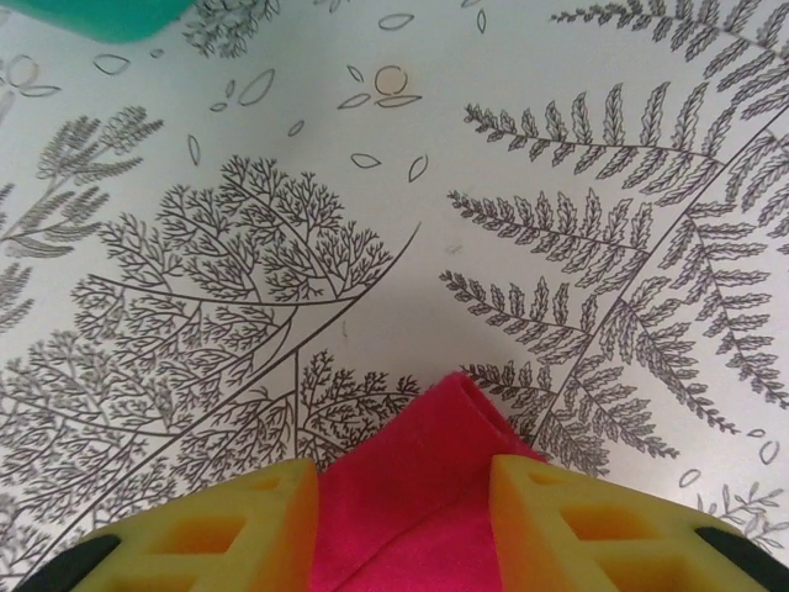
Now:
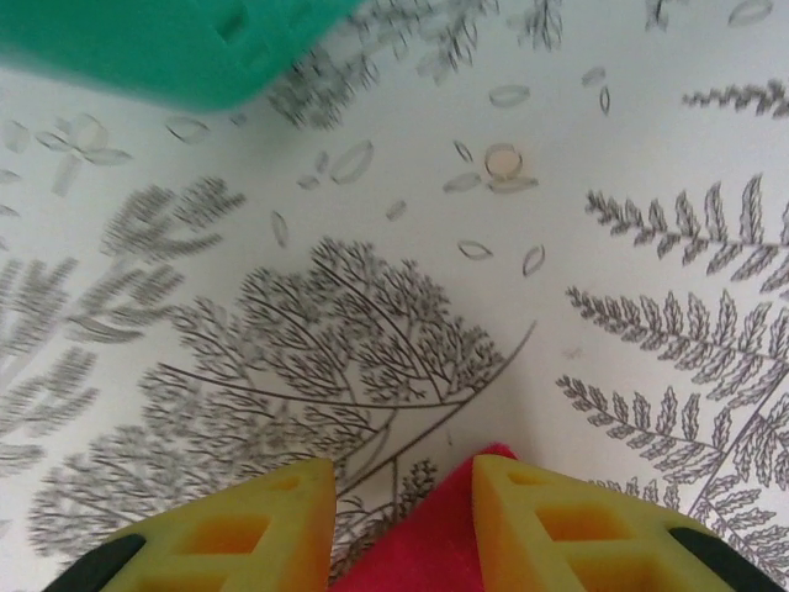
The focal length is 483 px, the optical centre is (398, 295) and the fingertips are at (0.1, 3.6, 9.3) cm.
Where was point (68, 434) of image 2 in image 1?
[8, 341]
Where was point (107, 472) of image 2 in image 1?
[44, 374]
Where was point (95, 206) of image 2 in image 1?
[30, 136]
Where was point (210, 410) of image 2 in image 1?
[133, 313]
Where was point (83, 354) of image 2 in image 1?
[21, 269]
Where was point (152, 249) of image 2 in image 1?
[81, 173]
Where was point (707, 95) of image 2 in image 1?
[573, 14]
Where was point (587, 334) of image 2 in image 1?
[467, 232]
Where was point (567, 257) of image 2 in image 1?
[448, 163]
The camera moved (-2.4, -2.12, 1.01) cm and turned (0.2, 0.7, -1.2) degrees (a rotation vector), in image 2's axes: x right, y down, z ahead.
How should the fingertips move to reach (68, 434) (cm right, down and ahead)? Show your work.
In image 1: (8, 341)
Lens distortion: small
With the camera's turn undone = (8, 341) rotated by (-0.2, -0.7, 1.2) degrees = (-3, 335)
Shift in y = 335 - 434 = -99 px
Pixels from centre = 335 - 295 = 40 px
Depth = (focal length × move down - pixels from centre × move ahead) / shift = (483 × (-2.12) - 40 × 1.01) / (-99) = (-1023.96 - 40.4) / (-99) = -1064.36 / (-99) = 10.8 cm
Right of the camera = (x - centre x) × depth / focal length = (68 - 398) × 10.8 / 483 = -7.4 cm
Down from the camera = (y - centre y) × depth / focal length = (434 - 295) × 10.8 / 483 = 3.1 cm
Offset = (right, down, depth) - fingertips = (-7.4, 3.1, 10.8) - (0.1, 3.6, 9.3) = (-7.5, -0.5, 1.5) cm
If I closed now, would that point be between the fingertips? no
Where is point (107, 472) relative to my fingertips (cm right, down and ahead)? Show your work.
In image 1: (44, 374)
Lens distortion: small
With the camera's turn undone = (44, 374) rotated by (-0.2, -0.7, 1.2) degrees = (33, 369)
Shift in y = 369 - 472 = -103 px
Pixels from centre = 369 - 295 = 74 px
Depth = (focal length × move down - pixels from centre × move ahead) / shift = (483 × (-2.12) - 74 × 1.01) / (-103) = (-1023.96 - 74.74) / (-103) = -1098.7 / (-103) = 10.7 cm
Right of the camera = (x - centre x) × depth / focal length = (107 - 398) × 10.7 / 483 = -6.4 cm
Down from the camera = (y - centre y) × depth / focal length = (472 - 295) × 10.7 / 483 = 3.9 cm
Offset = (right, down, depth) - fingertips = (-6.4, 3.9, 10.7) - (0.1, 3.6, 9.3) = (-6.5, 0.3, 1.4) cm
If I closed now, would that point be between the fingertips? no
